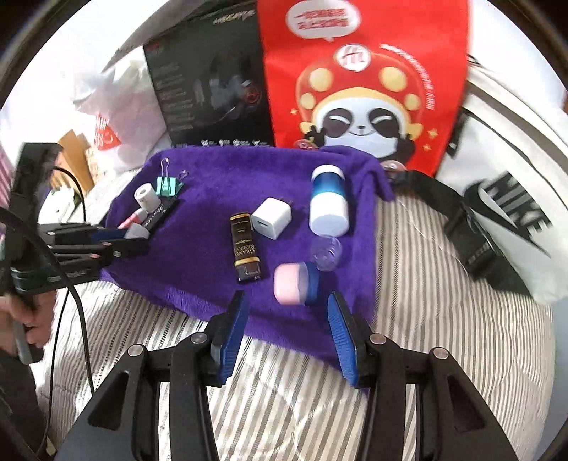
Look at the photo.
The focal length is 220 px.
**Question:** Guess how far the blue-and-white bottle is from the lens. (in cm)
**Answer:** Along the camera's viewing axis, the blue-and-white bottle is 19 centimetres out.

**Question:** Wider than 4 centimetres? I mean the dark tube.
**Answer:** No

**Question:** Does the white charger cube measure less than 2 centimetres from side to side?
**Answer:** No

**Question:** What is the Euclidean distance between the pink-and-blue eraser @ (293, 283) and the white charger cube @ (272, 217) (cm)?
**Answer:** Straight-line distance, the pink-and-blue eraser to the white charger cube: 7 centimetres.

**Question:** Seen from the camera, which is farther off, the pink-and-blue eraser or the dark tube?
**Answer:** Of the pink-and-blue eraser and the dark tube, the more remote from the camera is the dark tube.

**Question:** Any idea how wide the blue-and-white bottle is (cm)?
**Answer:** The real-world width of the blue-and-white bottle is close to 4 centimetres.

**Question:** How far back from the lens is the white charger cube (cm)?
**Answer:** From the viewpoint of this photo, the white charger cube is 20 centimetres away.

